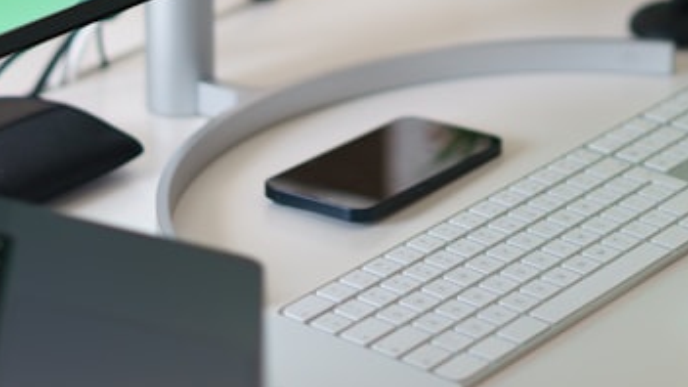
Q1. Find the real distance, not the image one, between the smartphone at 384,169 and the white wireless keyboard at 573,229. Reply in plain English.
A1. 12 cm or so.

